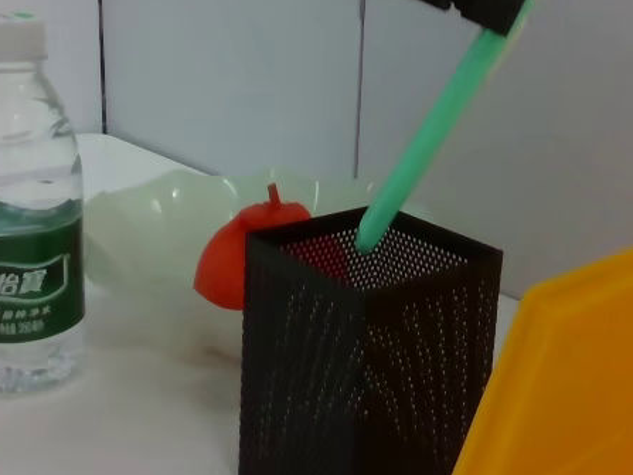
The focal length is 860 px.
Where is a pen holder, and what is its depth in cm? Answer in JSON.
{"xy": [370, 346], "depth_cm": 28.6}
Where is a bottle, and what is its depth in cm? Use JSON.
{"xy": [14, 166], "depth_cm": 39.2}
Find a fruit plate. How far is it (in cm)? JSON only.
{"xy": [149, 230], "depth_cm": 55.1}
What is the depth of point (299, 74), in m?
0.683
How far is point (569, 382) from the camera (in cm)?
26.8
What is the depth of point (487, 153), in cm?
55.5
